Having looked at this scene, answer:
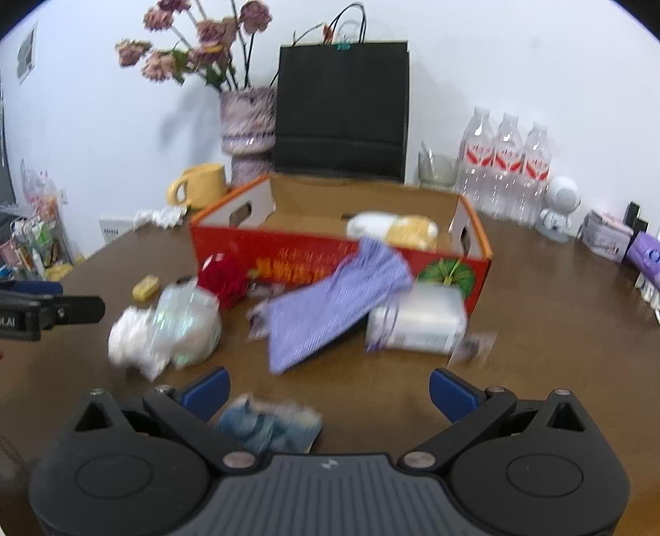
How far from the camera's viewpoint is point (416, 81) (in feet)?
1.633

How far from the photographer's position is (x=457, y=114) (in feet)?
1.677

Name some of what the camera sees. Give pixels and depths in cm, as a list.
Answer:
- blurred blue packet (270, 425): 17.9 cm
- white box (419, 320): 24.3 cm

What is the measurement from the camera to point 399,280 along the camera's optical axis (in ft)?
0.821

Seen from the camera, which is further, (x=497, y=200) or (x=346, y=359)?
(x=497, y=200)

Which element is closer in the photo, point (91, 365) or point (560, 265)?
point (91, 365)

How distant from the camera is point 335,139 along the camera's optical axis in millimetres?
520

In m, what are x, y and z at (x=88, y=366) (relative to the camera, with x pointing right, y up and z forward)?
(-0.246, -0.070, 0.232)

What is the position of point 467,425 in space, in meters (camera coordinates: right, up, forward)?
(0.035, -0.033, 0.068)

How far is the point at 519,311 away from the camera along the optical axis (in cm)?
31.4

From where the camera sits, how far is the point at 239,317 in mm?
299

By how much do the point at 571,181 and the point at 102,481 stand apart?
0.726 m

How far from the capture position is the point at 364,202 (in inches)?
19.15

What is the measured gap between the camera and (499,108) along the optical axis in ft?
1.536

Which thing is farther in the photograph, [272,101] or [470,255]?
[272,101]

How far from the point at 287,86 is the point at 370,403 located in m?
0.566

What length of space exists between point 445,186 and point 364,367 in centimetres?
45.8

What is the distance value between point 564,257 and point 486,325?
32.5cm
